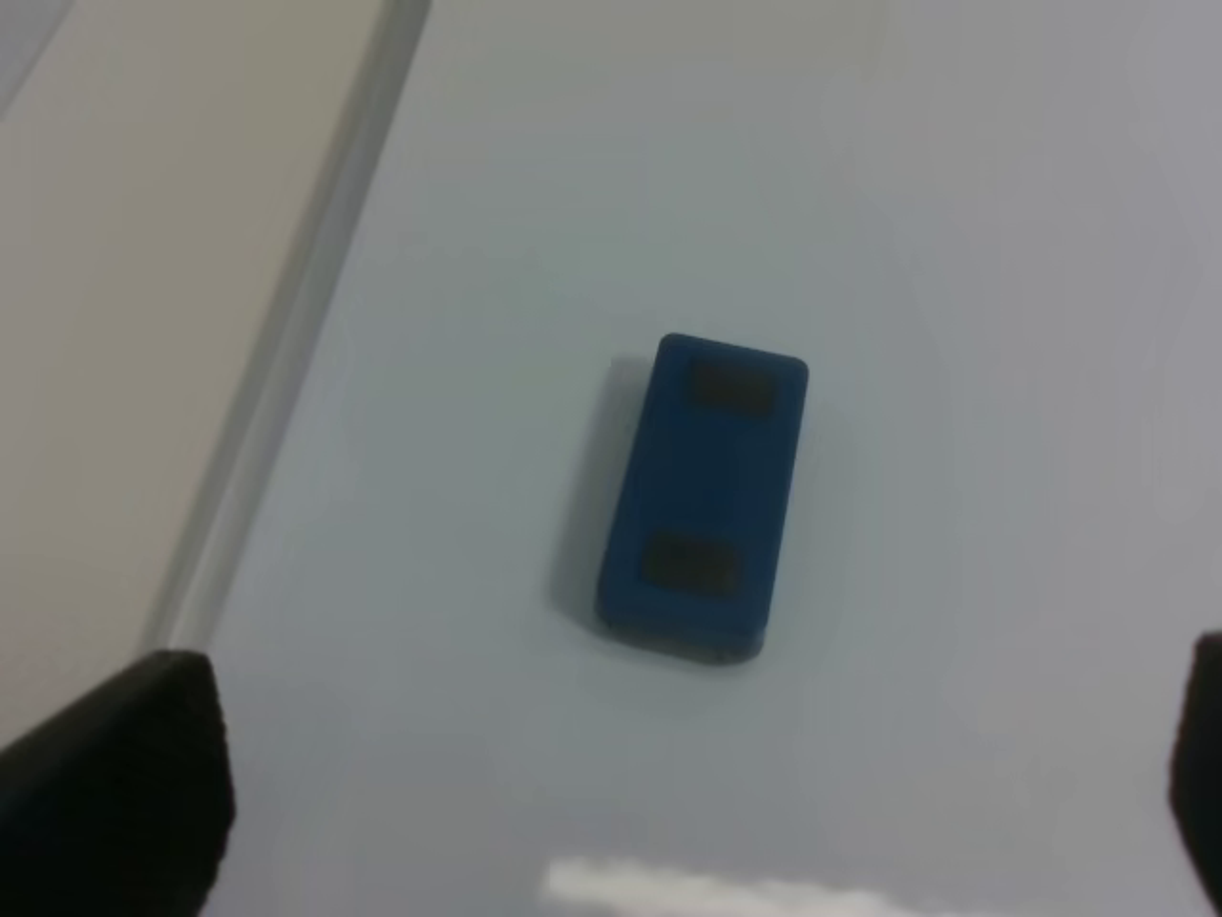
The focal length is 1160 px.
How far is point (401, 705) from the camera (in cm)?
37.7
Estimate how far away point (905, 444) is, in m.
0.428
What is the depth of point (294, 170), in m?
0.483
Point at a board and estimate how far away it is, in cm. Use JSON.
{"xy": [955, 251], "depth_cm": 46.7}
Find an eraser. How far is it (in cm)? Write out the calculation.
Location: (701, 501)
Edges: (672, 653), (734, 346)
Apparent size = sqrt((734 - 672)**2 + (653 - 346)**2) = 313 px
True size ~ 11.1 cm
Distance = focal length * true size / apparent size = 1160 * 11.1 / 313 = 41.1 cm
